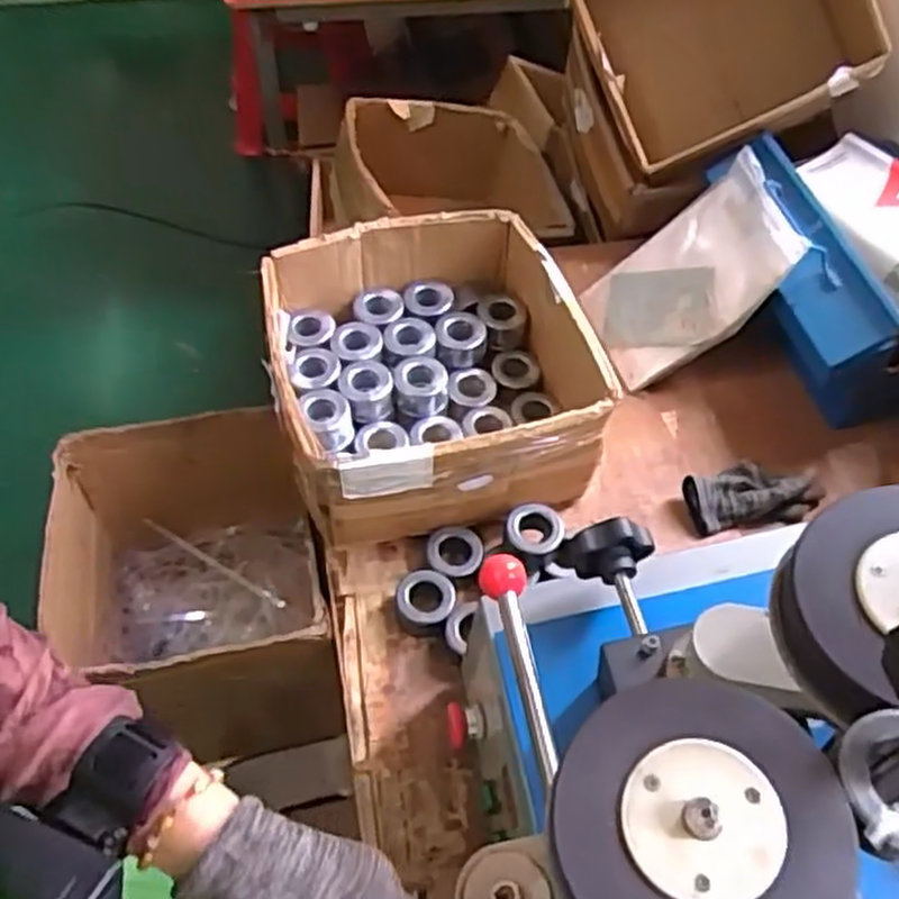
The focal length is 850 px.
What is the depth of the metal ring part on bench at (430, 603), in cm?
88.2
